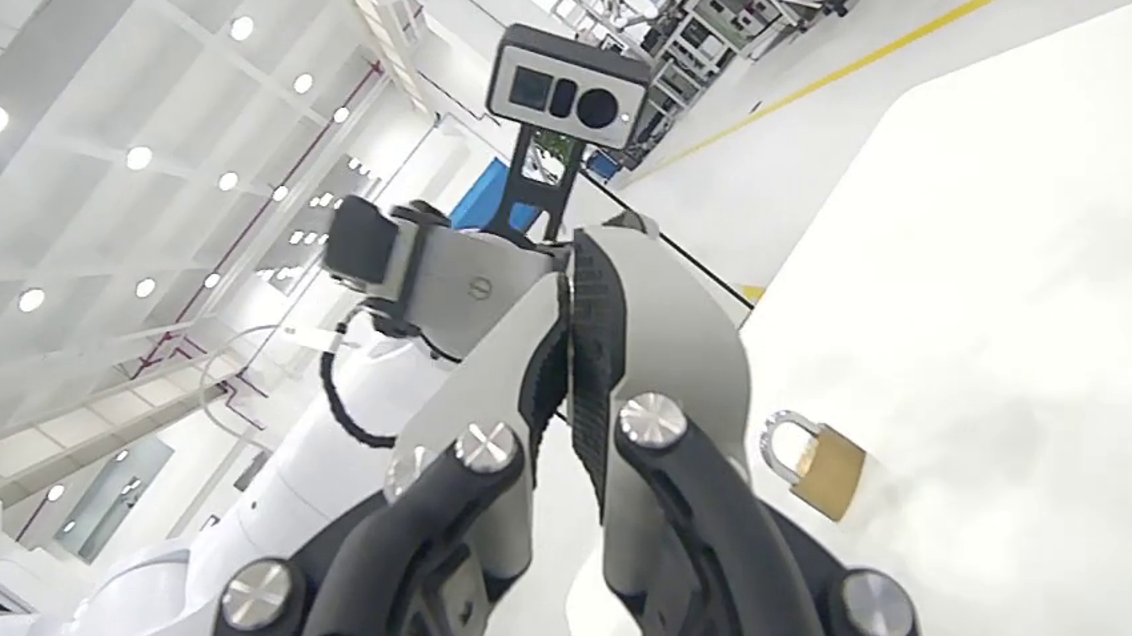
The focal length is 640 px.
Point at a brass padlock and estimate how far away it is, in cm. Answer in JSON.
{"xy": [825, 477], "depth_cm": 35.6}
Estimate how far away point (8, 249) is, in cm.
376.2
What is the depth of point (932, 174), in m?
0.487
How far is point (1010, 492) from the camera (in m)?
0.267
